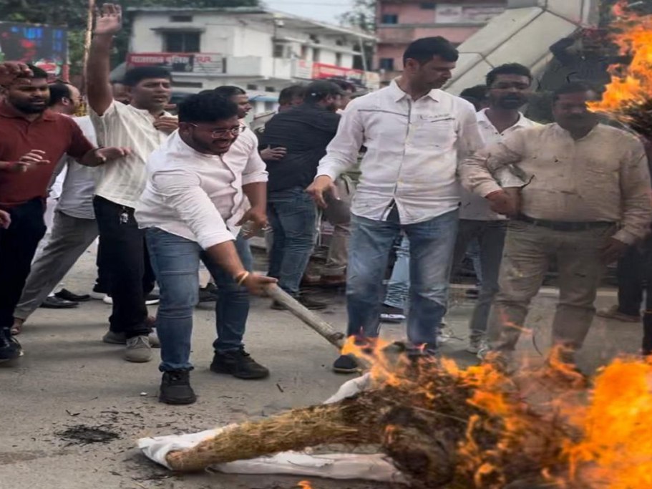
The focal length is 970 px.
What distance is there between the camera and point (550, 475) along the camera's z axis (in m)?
3.15

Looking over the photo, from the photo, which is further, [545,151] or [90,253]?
[90,253]

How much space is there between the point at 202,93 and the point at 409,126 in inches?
44.0

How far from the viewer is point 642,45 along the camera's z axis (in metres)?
4.00

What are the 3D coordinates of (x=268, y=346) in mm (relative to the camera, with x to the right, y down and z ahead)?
(-378, 672, 6396)

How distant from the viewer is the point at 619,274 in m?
4.62

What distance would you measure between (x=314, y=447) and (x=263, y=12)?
110 feet

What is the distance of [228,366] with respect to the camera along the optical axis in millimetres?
5605

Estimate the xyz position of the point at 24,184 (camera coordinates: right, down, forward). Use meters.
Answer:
(-1.77, -0.35, 5.69)

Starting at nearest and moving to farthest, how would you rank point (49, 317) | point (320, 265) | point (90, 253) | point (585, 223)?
point (585, 223), point (49, 317), point (320, 265), point (90, 253)

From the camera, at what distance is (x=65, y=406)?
5.00 m

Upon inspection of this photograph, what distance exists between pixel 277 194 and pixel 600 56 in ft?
11.4

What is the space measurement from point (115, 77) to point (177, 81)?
1249 inches

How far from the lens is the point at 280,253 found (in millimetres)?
7669

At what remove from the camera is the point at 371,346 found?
154 inches

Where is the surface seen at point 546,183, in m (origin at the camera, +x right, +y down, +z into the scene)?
(1.06, -0.29, 4.64)

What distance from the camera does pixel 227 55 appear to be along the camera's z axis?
41429 millimetres

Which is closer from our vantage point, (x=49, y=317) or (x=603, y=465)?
(x=603, y=465)

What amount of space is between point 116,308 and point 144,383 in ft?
2.82

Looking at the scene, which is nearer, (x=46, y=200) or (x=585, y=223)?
(x=585, y=223)

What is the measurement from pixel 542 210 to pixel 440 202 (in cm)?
66

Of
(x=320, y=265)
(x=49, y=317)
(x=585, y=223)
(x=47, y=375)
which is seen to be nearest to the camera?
(x=585, y=223)

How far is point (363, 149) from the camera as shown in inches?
224
